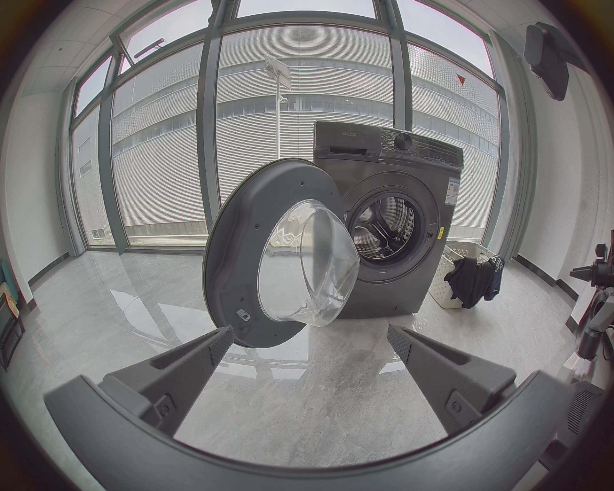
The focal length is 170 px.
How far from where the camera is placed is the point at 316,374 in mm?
529

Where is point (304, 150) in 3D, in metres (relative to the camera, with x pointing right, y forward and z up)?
(-0.020, 1.139, 0.711)

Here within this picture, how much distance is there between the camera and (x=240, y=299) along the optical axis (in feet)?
0.83

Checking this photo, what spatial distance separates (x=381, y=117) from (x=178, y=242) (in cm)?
210.3

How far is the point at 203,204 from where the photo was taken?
3.842 feet

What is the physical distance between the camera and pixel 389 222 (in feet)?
2.81

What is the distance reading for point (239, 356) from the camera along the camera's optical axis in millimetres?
580

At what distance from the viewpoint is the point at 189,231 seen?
1340mm

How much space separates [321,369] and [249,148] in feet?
4.75

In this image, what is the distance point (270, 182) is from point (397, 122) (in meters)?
1.34

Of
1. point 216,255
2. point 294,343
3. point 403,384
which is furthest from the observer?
point 294,343

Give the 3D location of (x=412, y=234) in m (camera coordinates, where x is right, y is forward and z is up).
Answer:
(0.459, 0.651, 0.045)

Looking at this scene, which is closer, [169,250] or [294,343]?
[294,343]

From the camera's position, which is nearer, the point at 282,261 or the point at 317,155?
the point at 282,261

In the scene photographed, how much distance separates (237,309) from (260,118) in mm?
1343

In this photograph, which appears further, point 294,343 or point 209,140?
point 209,140

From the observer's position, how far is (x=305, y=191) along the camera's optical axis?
0.32 m

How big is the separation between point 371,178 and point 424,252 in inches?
15.53

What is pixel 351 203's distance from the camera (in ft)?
1.82

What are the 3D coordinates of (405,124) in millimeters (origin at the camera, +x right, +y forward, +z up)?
(705, 918, 869)

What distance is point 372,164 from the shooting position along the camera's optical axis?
488mm

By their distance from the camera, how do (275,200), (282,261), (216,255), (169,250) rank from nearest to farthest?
(216,255)
(275,200)
(282,261)
(169,250)

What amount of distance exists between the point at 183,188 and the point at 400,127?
181.7cm
